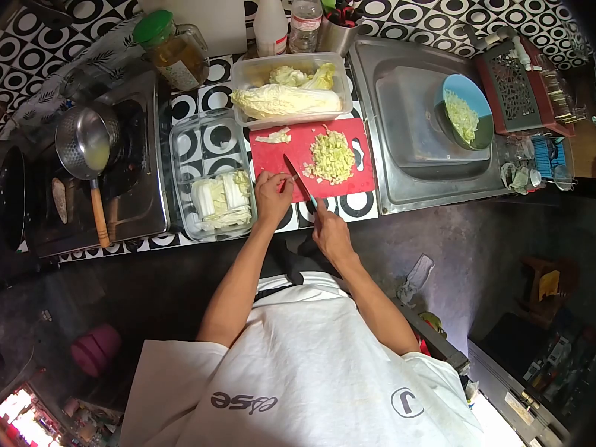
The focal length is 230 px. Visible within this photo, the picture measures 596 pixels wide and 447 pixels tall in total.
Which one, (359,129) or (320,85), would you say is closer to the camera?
(320,85)

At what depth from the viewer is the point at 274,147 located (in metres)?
0.51

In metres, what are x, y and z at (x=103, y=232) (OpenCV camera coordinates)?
(-0.423, 0.020, 0.367)

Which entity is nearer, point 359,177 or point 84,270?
point 359,177

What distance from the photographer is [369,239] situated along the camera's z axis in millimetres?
1409

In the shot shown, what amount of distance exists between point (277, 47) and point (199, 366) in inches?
24.07

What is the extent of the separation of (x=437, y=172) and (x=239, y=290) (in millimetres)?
678

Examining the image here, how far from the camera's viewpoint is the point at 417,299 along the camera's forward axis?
1.48 metres

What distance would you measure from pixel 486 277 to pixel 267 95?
2246 millimetres

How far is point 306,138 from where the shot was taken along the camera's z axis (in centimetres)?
50.6

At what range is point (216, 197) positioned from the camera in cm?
48.8

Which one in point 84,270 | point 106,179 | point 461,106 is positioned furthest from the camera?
point 84,270

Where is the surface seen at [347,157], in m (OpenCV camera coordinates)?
(0.116, -0.151, 0.507)

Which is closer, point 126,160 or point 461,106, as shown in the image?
point 126,160

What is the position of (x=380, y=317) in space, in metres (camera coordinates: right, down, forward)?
(0.150, 0.168, 0.370)

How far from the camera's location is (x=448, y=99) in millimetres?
449

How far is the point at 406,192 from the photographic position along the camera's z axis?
540 mm

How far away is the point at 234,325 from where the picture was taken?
343 millimetres

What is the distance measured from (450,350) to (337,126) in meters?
1.05

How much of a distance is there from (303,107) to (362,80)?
22.2 centimetres

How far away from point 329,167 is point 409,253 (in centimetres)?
121.3

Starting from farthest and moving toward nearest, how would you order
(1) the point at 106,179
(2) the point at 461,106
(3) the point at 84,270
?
(3) the point at 84,270 > (2) the point at 461,106 > (1) the point at 106,179

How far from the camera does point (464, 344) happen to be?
155.7 cm
